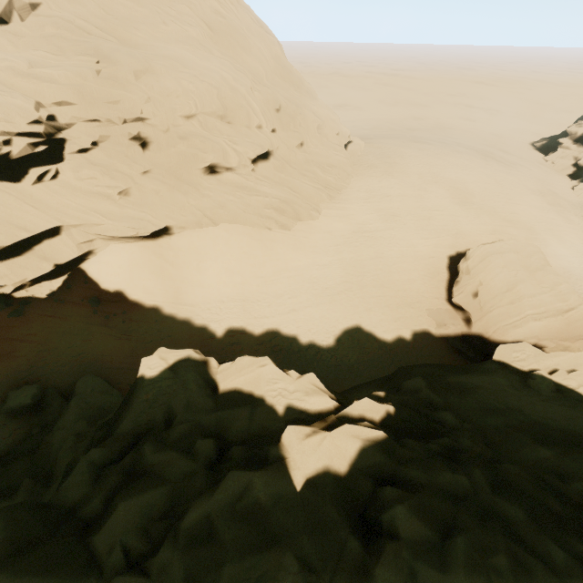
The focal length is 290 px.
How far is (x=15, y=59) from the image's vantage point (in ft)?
57.7

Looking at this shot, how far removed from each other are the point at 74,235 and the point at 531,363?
1080 inches

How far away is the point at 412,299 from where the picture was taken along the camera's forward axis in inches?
995

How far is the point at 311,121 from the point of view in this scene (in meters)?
31.9

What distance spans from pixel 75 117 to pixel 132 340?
15.1m

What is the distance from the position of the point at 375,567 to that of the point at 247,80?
104 ft

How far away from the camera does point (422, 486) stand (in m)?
6.11

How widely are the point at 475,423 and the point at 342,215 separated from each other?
23310 millimetres

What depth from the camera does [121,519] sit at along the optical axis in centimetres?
554

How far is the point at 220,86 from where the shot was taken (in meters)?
23.0

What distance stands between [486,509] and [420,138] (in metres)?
65.7

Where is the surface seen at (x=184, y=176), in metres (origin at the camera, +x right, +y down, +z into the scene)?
(-8.67, -9.34, 23.62)

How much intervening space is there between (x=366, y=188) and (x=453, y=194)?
10.8 metres

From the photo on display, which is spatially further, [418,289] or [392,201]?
[392,201]

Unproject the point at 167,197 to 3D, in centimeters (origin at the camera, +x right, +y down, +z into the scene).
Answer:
(-974, -738, 2283)

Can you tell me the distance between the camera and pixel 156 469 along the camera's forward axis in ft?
21.2

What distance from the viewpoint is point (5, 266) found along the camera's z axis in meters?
17.7

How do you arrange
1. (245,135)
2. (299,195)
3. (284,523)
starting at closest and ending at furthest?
(284,523)
(245,135)
(299,195)

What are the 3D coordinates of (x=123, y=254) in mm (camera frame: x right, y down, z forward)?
(-12522, -2749, 21719)

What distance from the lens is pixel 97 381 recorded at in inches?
579

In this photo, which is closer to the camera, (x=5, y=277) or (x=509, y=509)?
(x=509, y=509)

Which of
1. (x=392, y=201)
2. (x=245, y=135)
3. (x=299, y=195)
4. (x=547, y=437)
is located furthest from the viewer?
(x=392, y=201)

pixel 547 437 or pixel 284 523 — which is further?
pixel 547 437
